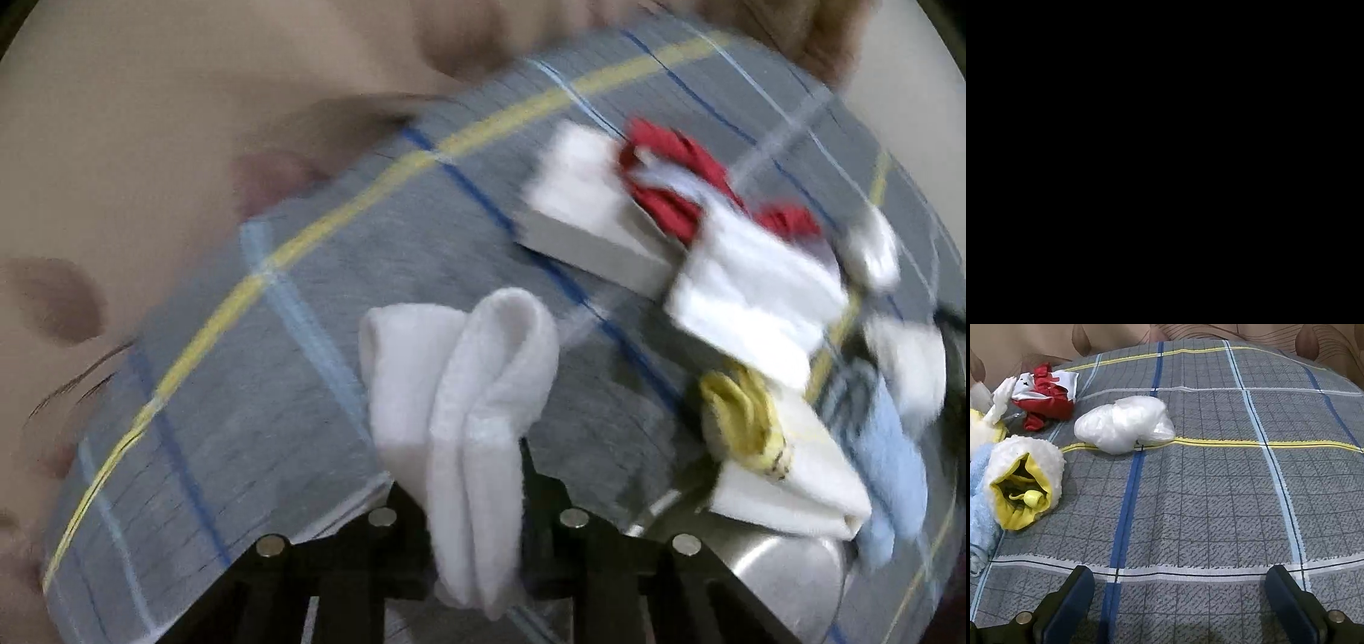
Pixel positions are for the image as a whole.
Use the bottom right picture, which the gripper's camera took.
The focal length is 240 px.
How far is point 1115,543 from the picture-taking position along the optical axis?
0.430ft

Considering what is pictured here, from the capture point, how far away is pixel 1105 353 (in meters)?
0.35

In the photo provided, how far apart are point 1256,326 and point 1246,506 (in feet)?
1.21

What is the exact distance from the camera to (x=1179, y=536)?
13.1 cm

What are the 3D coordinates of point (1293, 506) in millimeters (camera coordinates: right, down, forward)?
(82, 13, 137)

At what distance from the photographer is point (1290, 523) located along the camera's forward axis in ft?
0.42

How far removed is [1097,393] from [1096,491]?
0.557ft

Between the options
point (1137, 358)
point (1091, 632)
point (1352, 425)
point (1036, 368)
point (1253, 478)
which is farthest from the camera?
point (1137, 358)

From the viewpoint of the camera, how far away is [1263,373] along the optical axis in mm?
265

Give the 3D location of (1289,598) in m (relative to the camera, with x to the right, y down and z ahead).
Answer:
(0.048, 0.044, 0.076)

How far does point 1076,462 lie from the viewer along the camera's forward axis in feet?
0.60

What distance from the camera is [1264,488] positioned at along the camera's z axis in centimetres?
15.0

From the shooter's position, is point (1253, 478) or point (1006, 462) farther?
point (1253, 478)

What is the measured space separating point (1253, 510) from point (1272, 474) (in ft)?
0.12

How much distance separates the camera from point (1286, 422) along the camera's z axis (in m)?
0.20

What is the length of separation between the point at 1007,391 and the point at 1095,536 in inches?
7.98

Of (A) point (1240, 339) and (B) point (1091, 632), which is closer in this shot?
(B) point (1091, 632)
